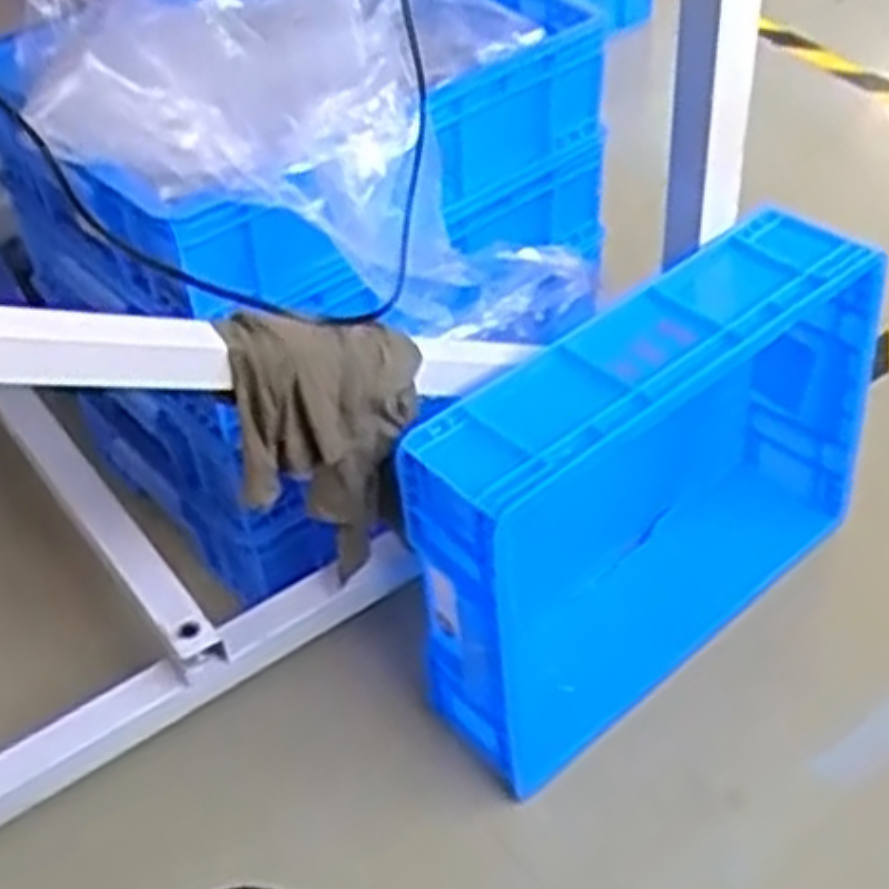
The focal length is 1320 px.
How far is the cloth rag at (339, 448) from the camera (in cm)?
89.6
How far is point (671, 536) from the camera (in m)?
0.938
